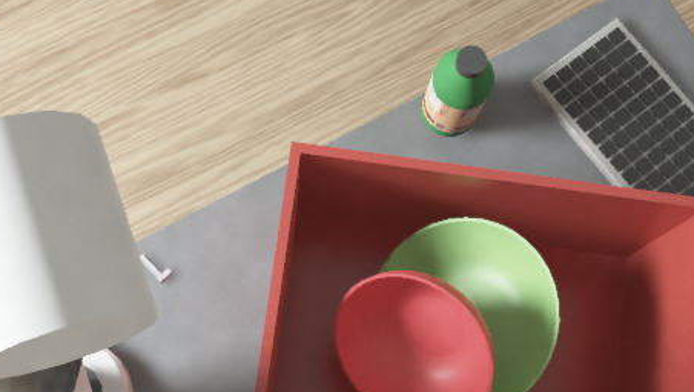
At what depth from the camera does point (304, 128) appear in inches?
79.72

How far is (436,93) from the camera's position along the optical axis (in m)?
1.084

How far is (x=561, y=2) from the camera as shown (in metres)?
2.125

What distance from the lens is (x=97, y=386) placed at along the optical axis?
40.02 inches

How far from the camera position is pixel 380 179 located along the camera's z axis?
0.974m

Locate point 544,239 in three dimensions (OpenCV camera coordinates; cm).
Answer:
(20.8, 4.6, 111.2)

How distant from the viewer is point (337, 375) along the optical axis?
1.093 metres

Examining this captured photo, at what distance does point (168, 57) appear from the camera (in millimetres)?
2046

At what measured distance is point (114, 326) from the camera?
1.613 feet
